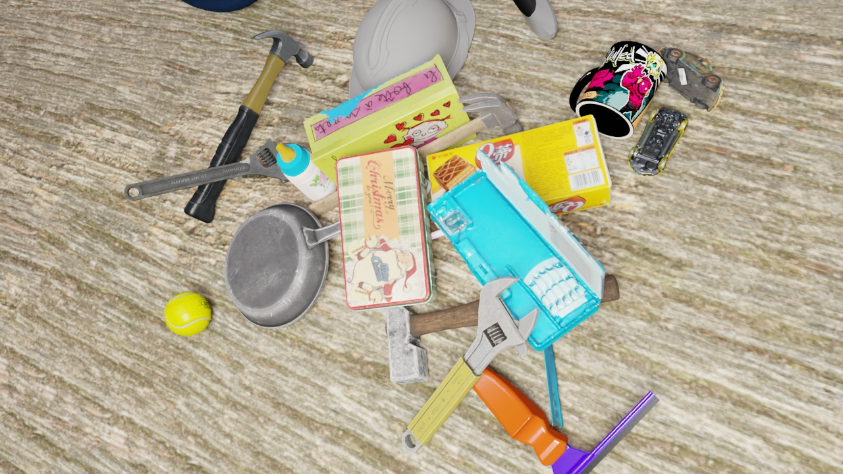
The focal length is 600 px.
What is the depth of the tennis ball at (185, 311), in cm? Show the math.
Opposite edges: (163, 313), (212, 313)
Actual span ~ 7.2 cm
Apparent span = 212 - 163 = 49 px
Distance = focal length * actual span / apparent span = 600 * 7.2 / 49 = 88.2 cm
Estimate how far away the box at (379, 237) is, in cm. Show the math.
Opposite edges: (376, 151), (391, 307)
Actual span ~ 20.2 cm
Apparent span = sqrt((391 - 376)**2 + (307 - 151)**2) = 157 px
Distance = focal length * actual span / apparent span = 600 * 20.2 / 157 = 77.2 cm
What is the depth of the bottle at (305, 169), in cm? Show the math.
Opposite edges: (279, 143), (323, 198)
Actual span ~ 10.1 cm
Apparent span = sqrt((323 - 279)**2 + (198 - 143)**2) = 70 px
Distance = focal length * actual span / apparent span = 600 * 10.1 / 70 = 86.6 cm
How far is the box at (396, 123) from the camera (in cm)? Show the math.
Opposite edges: (311, 158), (455, 87)
Actual span ~ 23.1 cm
Apparent span = sqrt((455 - 311)**2 + (158 - 87)**2) = 161 px
Distance = focal length * actual span / apparent span = 600 * 23.1 / 161 = 86.1 cm
